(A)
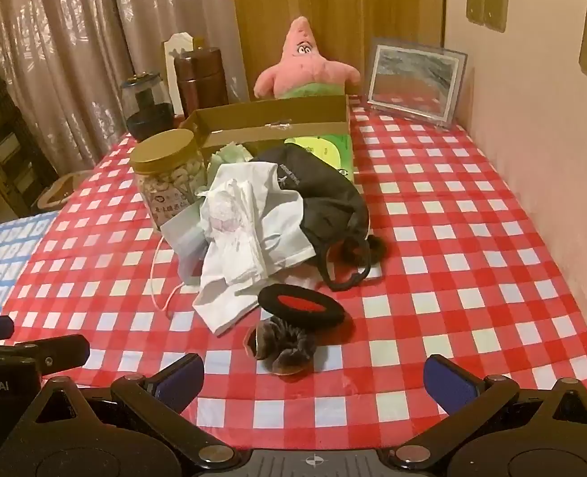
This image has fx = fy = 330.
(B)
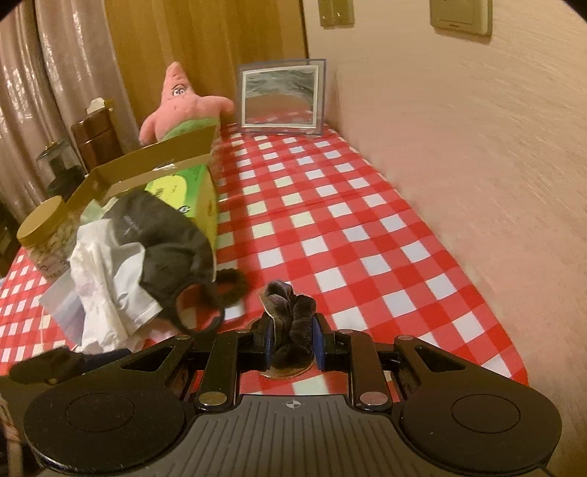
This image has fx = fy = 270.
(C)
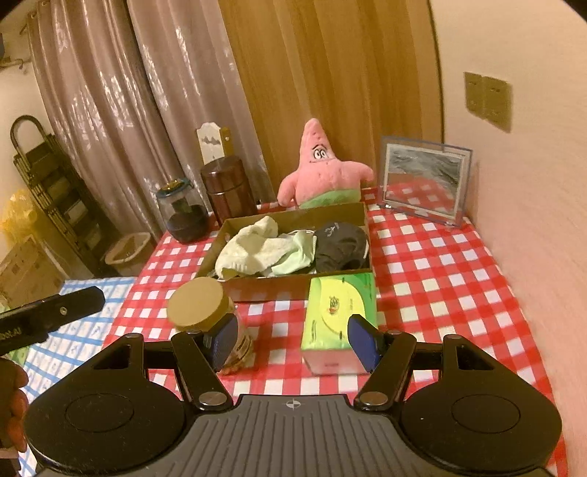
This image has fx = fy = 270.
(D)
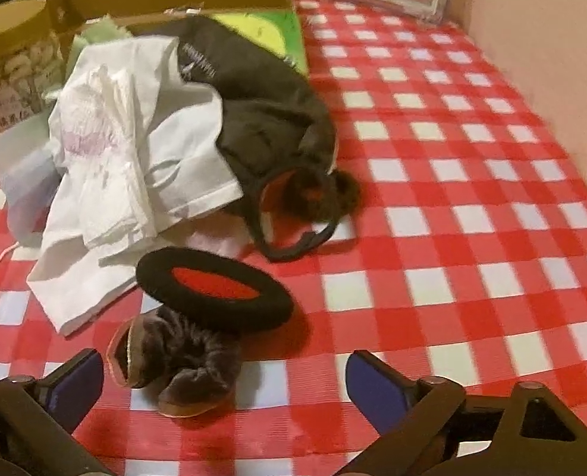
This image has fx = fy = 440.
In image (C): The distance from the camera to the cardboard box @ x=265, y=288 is 19.0 in.
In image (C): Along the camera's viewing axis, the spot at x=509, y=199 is 14.5 in out.
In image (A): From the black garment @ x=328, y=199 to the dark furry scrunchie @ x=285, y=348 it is 6.5 in.
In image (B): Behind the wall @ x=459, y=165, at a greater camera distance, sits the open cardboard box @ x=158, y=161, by 12.1 in.
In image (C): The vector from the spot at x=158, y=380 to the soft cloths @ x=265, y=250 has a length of 12.7 in.
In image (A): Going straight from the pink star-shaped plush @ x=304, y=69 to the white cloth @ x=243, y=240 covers 18.4 in.
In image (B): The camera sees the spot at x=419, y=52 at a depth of 9.0 in.
